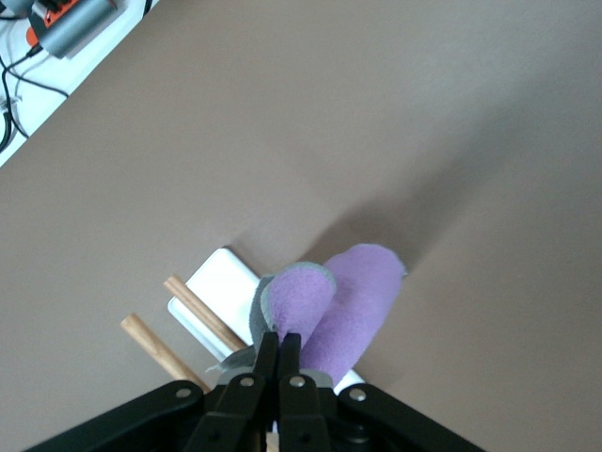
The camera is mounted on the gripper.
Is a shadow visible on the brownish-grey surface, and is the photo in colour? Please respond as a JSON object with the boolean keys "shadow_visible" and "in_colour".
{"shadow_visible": true, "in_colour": true}
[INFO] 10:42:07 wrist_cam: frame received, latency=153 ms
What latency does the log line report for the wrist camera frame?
The log line reports a latency of 153 ms.
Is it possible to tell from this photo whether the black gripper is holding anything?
No, the gripper overlaps the soft purple and grey item in the view, but it is not clear whether it is holding it.
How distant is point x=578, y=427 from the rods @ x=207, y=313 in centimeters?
42.6 cm.
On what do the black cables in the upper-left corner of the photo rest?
On a white surface
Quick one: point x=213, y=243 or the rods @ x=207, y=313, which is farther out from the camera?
Point x=213, y=243.
